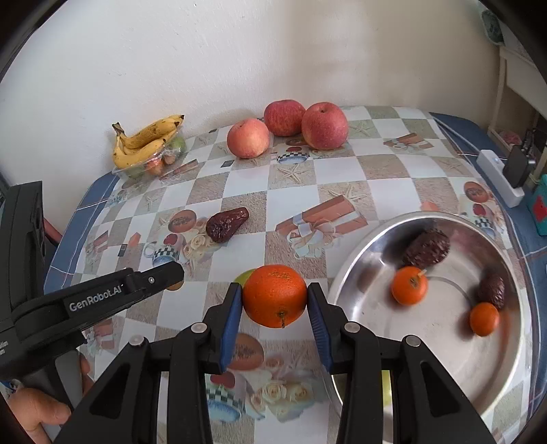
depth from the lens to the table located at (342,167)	27cm
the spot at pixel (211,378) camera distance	17cm
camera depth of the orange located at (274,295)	11cm
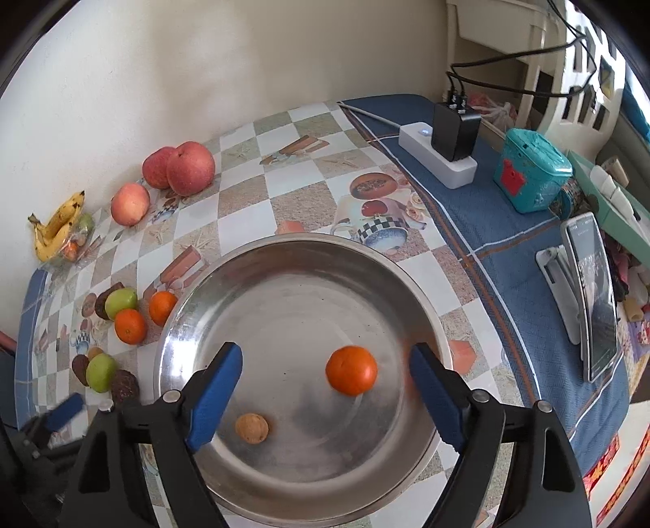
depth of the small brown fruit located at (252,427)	16cm
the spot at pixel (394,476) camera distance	12cm
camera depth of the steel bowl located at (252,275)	22cm
